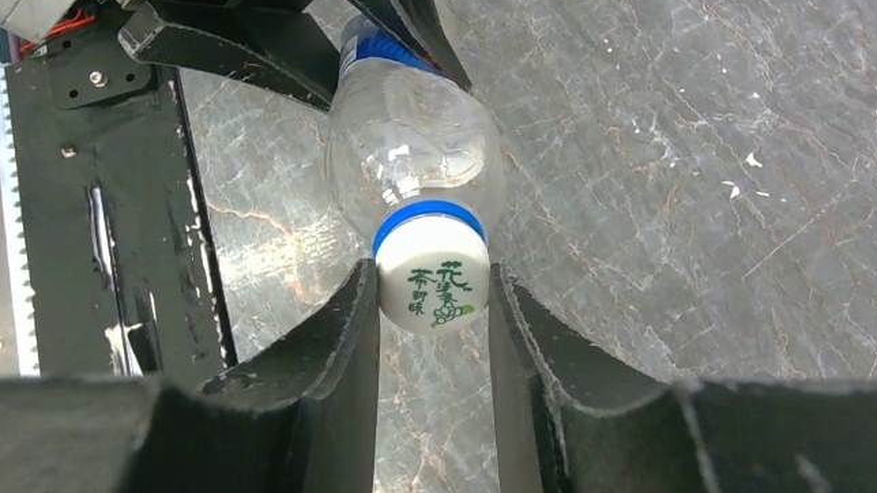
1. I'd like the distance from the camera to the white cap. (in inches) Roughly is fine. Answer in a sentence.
The distance between the camera and the white cap comes out to 6 in.
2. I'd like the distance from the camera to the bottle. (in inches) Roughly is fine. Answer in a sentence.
The distance between the camera and the bottle comes out to 7 in.
